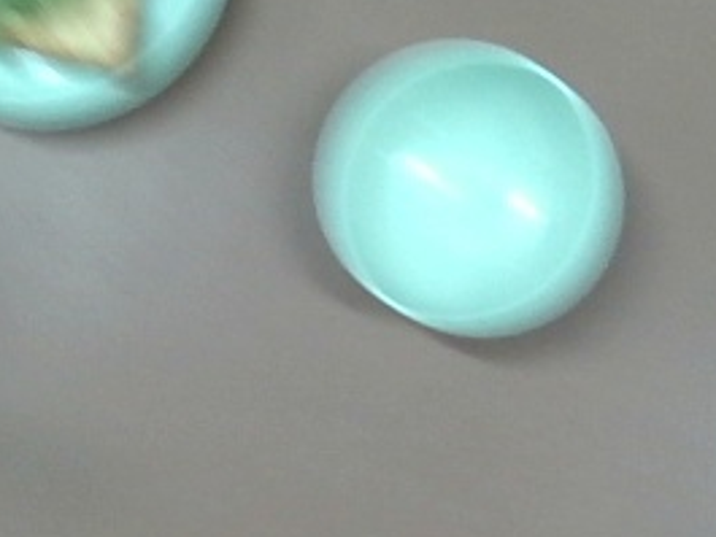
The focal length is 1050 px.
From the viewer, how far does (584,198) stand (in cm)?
51.4

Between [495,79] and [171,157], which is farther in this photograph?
[171,157]

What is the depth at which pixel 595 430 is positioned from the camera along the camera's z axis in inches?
21.23

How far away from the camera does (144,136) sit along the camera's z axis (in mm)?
577

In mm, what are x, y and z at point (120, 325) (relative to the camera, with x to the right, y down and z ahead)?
(-127, 31, 564)

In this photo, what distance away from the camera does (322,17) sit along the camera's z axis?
578mm

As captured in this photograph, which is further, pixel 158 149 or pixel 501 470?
pixel 158 149

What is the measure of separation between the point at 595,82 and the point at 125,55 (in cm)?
24.6

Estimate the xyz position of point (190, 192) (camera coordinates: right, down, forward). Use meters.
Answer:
(-0.090, -0.039, 0.571)

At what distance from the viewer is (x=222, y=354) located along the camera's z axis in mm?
558

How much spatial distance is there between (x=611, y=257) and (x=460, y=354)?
3.69 inches

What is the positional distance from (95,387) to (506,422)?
8.65 inches

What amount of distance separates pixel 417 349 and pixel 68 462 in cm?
19.6

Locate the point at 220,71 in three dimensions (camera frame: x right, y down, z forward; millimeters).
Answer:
(-74, -104, 578)

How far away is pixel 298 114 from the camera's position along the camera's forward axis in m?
0.572

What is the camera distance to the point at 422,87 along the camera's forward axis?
1.737 ft

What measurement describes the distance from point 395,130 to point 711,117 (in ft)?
0.548

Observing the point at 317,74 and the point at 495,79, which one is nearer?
the point at 495,79

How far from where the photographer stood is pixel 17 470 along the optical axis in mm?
557

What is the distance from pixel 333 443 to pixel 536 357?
0.379ft

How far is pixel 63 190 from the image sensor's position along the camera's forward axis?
1.889 ft
